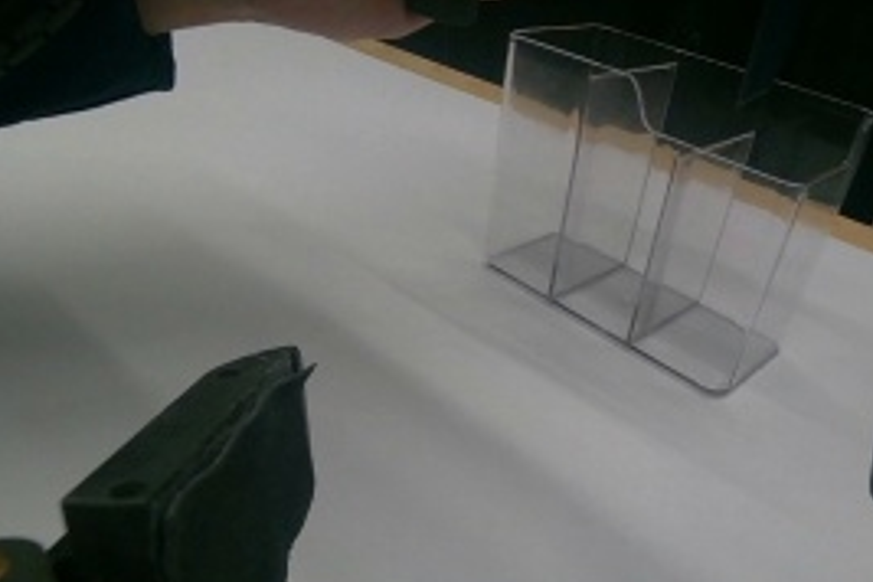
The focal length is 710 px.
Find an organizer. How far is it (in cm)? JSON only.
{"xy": [671, 184], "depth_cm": 23.8}
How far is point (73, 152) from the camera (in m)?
0.36
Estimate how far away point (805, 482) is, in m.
0.24
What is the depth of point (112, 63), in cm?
19.5
